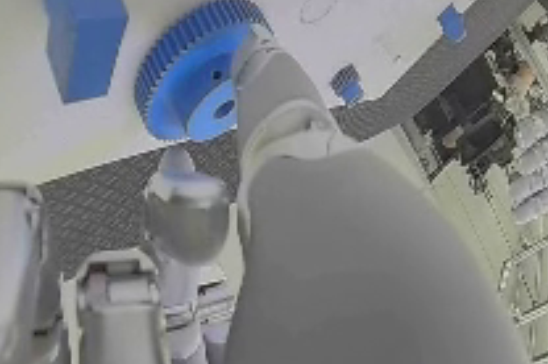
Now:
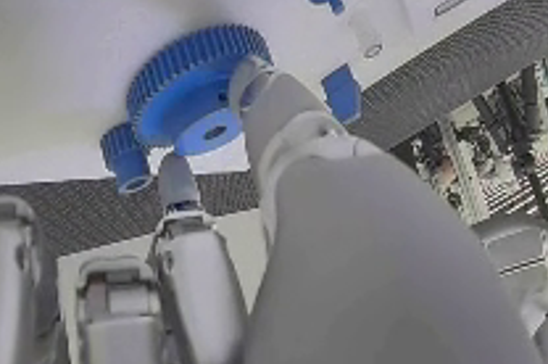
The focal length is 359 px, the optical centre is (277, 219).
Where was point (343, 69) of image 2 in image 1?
[450, 10]
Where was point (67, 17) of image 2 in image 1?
[348, 14]
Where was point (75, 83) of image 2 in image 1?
[334, 48]
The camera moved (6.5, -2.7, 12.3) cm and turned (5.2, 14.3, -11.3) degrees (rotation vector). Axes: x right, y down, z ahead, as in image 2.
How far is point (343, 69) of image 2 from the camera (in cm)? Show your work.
Match in image 1: (450, 10)
Lens distortion: too large to triangulate
Depth ≈ 20.1 cm
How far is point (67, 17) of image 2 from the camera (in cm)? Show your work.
Match in image 1: (348, 14)
Lens distortion: too large to triangulate
Depth ≈ 8.2 cm
